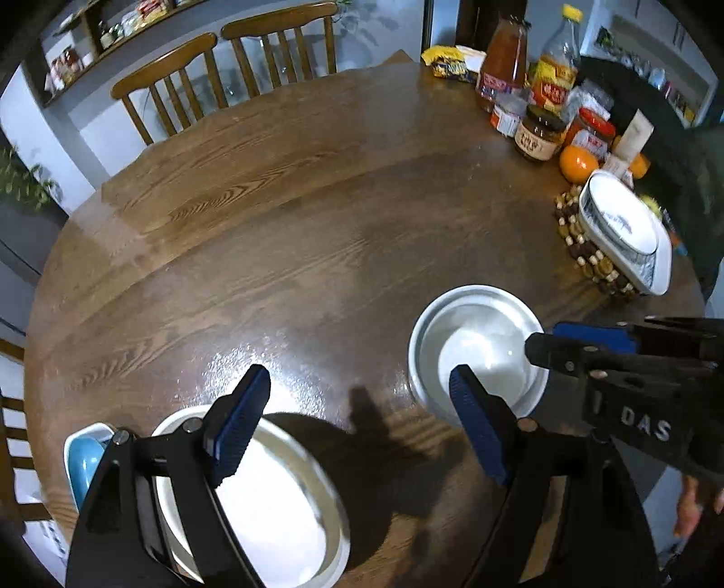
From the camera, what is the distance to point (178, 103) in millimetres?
672

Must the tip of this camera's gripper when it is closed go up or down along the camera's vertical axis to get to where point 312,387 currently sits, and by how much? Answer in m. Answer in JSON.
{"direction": "down", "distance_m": 0.032}

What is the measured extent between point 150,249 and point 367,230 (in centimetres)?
25.2

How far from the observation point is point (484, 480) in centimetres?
15.5

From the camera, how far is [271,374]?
195 mm

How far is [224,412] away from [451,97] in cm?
50.9

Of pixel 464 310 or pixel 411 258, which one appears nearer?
pixel 464 310

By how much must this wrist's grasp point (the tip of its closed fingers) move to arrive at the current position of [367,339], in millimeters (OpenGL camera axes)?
(3, 2, -74)

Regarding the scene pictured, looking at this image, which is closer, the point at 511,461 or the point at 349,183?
the point at 511,461

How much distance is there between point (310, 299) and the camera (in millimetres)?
219

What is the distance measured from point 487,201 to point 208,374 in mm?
312

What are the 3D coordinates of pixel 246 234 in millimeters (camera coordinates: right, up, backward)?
(-115, 59, -250)

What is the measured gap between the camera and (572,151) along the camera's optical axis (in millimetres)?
251

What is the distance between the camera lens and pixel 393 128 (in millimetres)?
319

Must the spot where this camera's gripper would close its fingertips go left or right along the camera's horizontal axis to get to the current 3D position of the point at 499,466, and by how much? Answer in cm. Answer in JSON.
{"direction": "right", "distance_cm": 3.9}

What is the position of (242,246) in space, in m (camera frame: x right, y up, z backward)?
(-0.116, 0.046, -0.244)

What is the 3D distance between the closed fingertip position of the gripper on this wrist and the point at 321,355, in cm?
7.7

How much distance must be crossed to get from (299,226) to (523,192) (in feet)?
0.828

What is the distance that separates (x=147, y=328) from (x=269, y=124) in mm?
320

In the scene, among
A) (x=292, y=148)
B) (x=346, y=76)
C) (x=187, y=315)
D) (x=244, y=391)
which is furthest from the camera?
(x=346, y=76)

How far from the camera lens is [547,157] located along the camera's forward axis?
0.890 ft

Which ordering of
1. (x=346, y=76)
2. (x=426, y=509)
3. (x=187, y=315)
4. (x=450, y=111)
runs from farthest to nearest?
(x=346, y=76), (x=450, y=111), (x=187, y=315), (x=426, y=509)

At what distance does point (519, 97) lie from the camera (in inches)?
11.25

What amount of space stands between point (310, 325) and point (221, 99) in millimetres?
1035

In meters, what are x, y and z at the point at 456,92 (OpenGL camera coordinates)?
(0.166, 0.363, -0.377)

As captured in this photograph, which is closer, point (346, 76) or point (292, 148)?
point (292, 148)

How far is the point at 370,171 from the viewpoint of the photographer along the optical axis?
28.1cm
